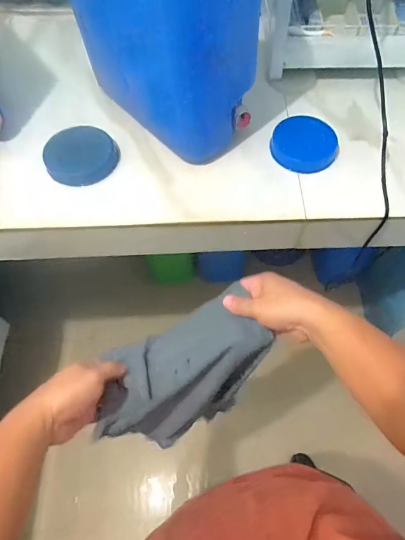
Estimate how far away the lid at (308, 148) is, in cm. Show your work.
Edge pixels: (269, 145), (338, 145)
Actual size ~ 12.7 cm
Size in the image = 338 - 269 = 69 px
Focal length ~ 380 px
Depth = focal length * actual size / size in the image = 380 * 12.7 / 69 = 69.9 cm
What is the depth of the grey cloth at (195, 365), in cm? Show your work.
Edge pixels: (93, 434), (275, 334)
Actual size ~ 31.5 cm
Size in the image = sqrt((275 - 93)**2 + (434 - 334)**2) = 208 px
Depth = focal length * actual size / size in the image = 380 * 31.5 / 208 = 57.5 cm
